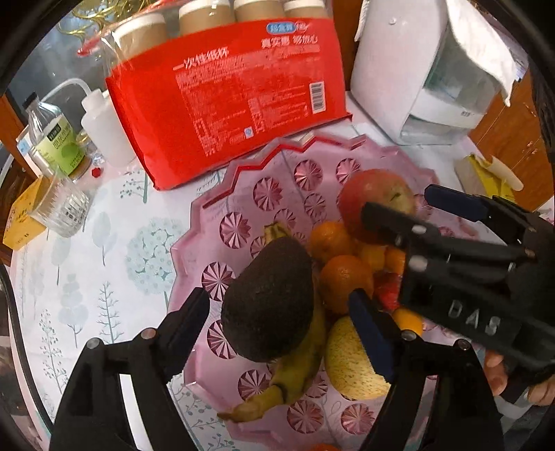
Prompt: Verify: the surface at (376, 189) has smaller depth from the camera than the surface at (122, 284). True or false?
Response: true

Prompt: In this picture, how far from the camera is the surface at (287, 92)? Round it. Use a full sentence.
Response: Relative to the camera, the surface at (287, 92) sits at a depth of 20cm.

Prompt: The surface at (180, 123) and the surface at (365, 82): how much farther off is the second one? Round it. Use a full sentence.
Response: Behind the surface at (180, 123), at a greater camera distance, sits the surface at (365, 82), by 8cm.

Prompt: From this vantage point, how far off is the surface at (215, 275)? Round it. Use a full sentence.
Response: From the lens, the surface at (215, 275) is about 15cm away.

